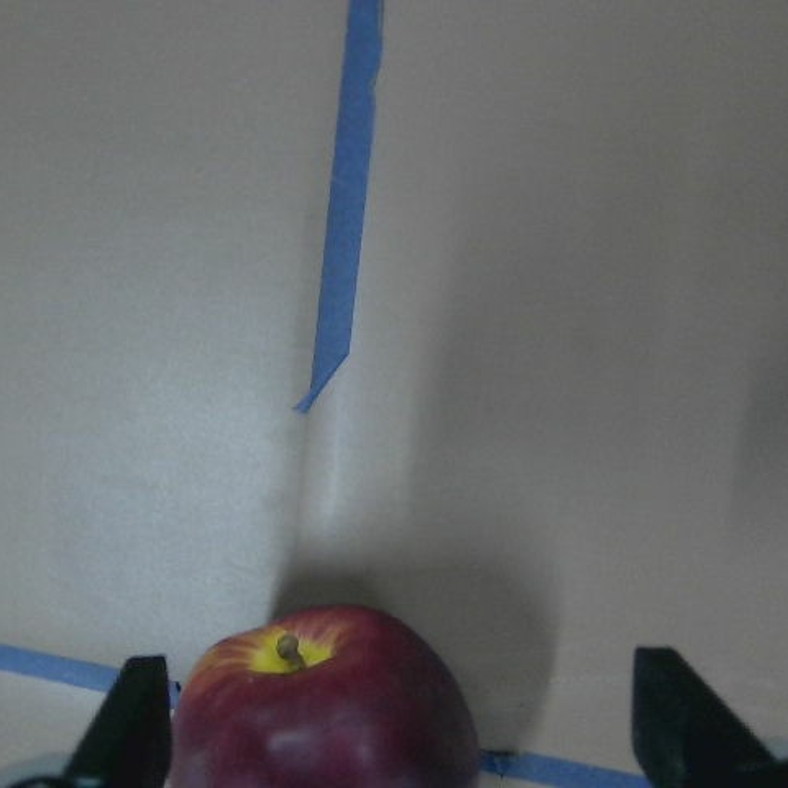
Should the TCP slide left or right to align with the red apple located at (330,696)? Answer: left
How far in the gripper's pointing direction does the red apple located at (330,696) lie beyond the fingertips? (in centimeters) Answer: 1.6
